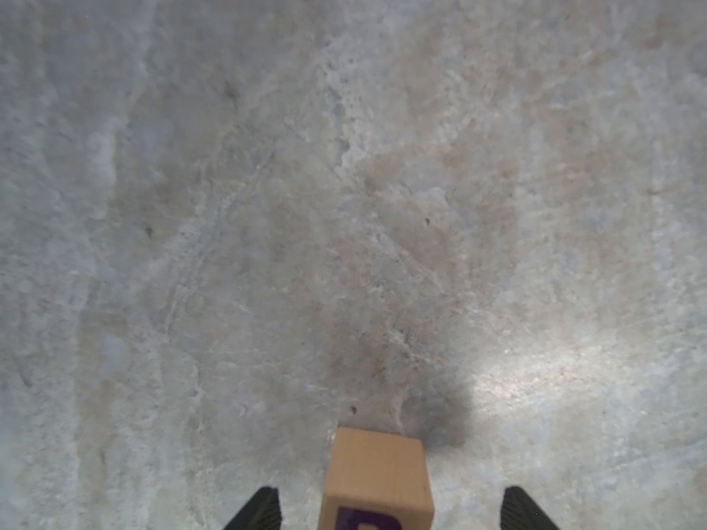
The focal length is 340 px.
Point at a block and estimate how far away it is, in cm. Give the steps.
Location: (377, 502)
Edge pixels: (321, 504), (432, 522)
Size in pixels = √((432 − 321)² + (522 − 504)²) = 112 px
Real size ≈ 2.8 cm
Depth = focal length × real size ÷ size in pixels = 340 × 2.8 ÷ 112 = 8.5 cm
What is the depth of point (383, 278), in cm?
10.4
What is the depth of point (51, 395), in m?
0.11
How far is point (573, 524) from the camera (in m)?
0.12
